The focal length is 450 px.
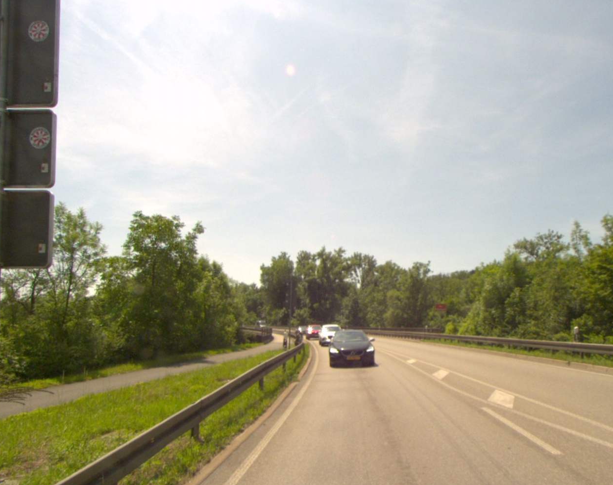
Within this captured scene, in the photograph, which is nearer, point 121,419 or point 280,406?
point 121,419

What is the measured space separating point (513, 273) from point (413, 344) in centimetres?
834

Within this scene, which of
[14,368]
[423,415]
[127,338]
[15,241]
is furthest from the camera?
[127,338]

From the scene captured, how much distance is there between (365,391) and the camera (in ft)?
35.3

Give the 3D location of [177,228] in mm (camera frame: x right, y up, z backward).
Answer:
(-6366, 520, -24206)

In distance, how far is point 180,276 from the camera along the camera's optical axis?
22756 millimetres

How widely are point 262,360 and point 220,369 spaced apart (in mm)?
3157

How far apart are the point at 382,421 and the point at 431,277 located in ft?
193

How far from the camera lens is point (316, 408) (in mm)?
8810

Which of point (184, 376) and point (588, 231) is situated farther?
point (588, 231)

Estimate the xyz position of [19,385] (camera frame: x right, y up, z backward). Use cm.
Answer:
(-877, -450, -1430)

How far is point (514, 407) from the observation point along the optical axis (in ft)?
26.3

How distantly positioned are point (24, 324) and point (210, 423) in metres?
13.0

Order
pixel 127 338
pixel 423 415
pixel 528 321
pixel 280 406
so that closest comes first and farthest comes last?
1. pixel 423 415
2. pixel 280 406
3. pixel 127 338
4. pixel 528 321

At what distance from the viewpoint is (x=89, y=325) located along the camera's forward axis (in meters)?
19.4

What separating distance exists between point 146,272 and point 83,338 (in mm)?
4732

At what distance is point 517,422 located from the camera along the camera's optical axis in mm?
6691

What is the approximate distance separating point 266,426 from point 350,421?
1.45m

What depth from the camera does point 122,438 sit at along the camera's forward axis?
20.5 ft

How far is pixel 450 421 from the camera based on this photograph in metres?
7.01

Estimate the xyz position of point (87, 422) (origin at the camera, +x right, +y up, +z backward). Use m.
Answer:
(-3.34, -2.80, -6.91)

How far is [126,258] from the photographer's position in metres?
22.9

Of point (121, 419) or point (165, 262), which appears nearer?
point (121, 419)
